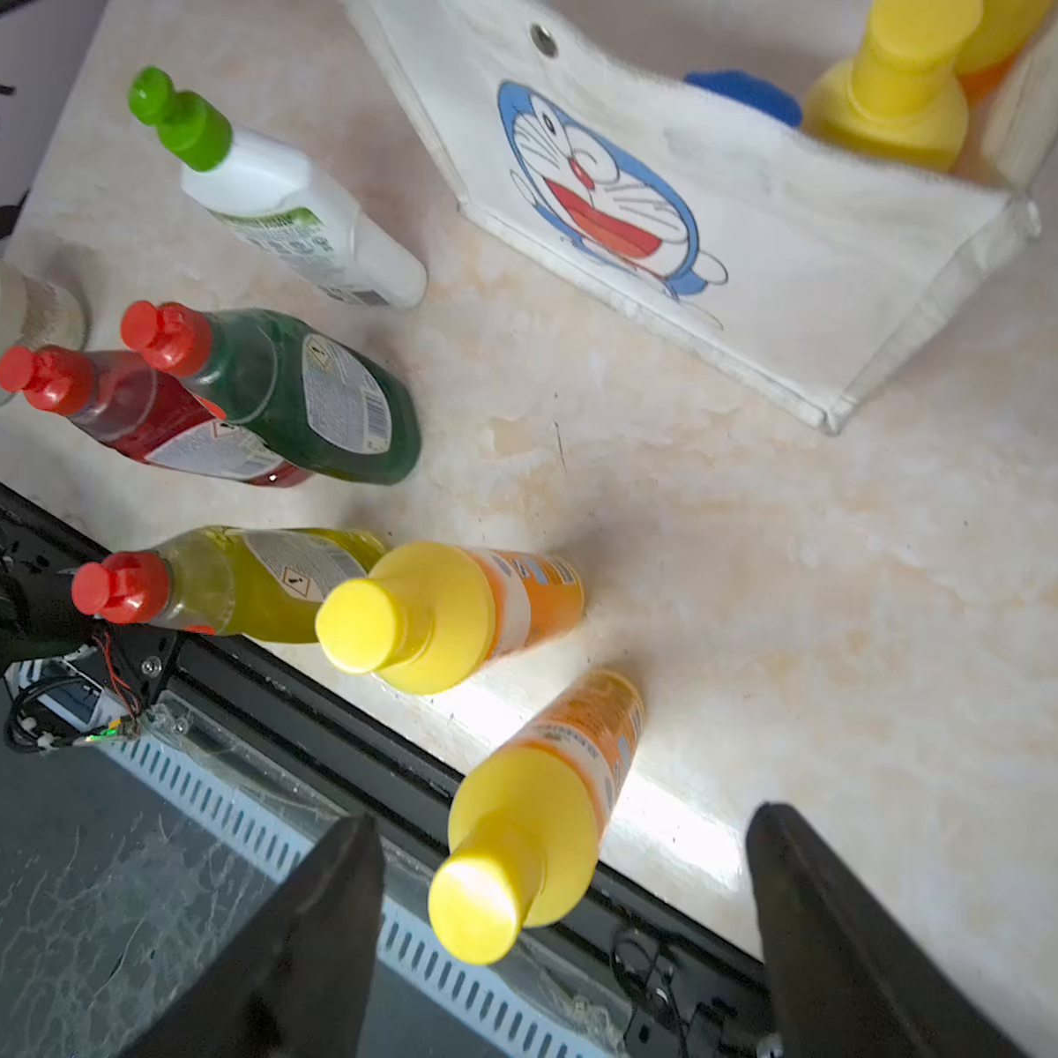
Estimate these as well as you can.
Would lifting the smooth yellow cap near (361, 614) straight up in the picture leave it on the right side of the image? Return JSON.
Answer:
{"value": "no"}
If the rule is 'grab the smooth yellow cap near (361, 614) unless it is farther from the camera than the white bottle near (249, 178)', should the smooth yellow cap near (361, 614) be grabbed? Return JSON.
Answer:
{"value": "yes"}
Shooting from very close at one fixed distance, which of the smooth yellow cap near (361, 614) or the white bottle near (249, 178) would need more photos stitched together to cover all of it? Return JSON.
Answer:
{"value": "the white bottle"}
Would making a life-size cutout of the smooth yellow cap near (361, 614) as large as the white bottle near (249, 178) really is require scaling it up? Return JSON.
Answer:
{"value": "yes"}
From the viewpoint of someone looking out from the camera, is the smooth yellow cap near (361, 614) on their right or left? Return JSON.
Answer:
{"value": "left"}
